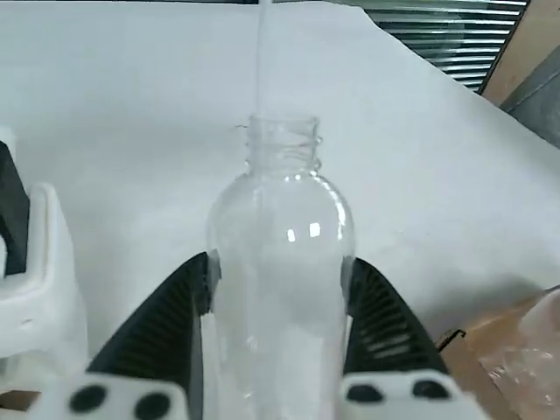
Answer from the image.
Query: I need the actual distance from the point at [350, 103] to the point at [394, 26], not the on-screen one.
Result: About 40.5 centimetres.
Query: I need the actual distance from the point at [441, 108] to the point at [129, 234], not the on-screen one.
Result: About 38.8 centimetres.
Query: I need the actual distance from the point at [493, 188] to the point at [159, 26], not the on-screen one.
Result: About 44.2 centimetres.
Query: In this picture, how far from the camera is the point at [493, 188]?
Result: It's 37.4 centimetres away.
